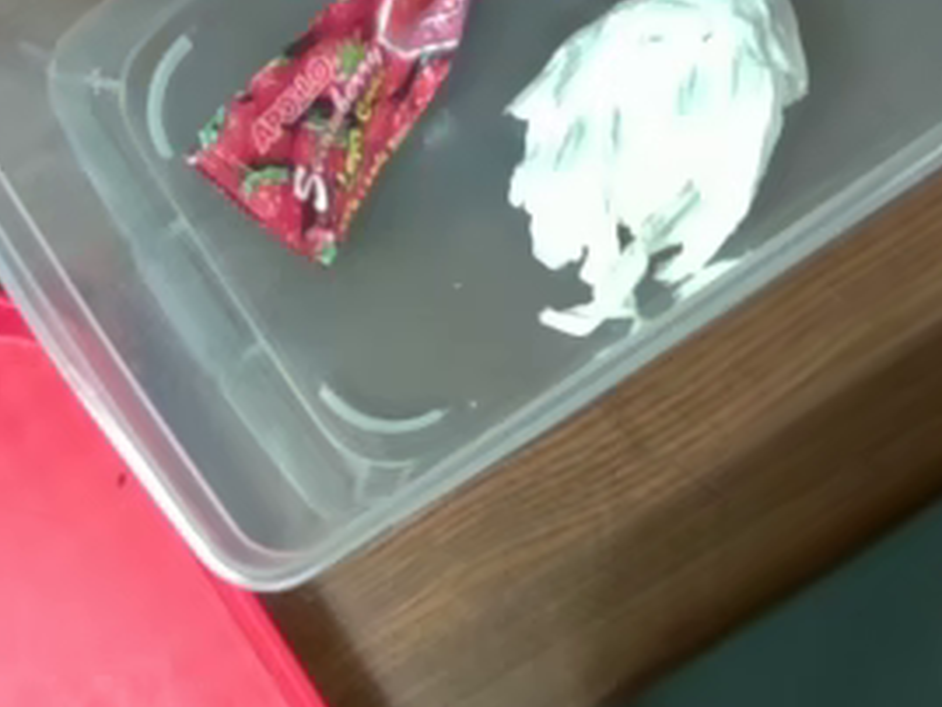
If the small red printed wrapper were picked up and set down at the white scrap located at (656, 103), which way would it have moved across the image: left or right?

right

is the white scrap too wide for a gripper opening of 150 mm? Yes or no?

no

